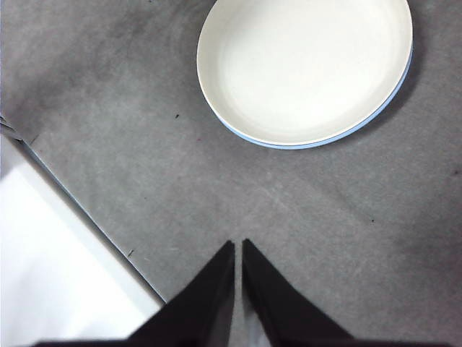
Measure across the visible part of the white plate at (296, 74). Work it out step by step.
Actual size ≈ 19.7 cm
Opposite edges: (198, 74), (405, 74)
Size in the image = 405 − 198 = 207 px
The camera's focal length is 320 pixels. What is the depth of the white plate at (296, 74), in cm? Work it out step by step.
Depth = focal length × actual size ÷ size in the image = 320 × 19.7 ÷ 207 = 30.5 cm
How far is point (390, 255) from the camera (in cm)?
26.8
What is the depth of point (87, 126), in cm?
41.3
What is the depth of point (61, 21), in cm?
48.7
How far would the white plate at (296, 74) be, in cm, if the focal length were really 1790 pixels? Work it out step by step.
Depth = focal length × actual size ÷ size in the image = 1790 × 19.7 ÷ 207 = 170.4 cm
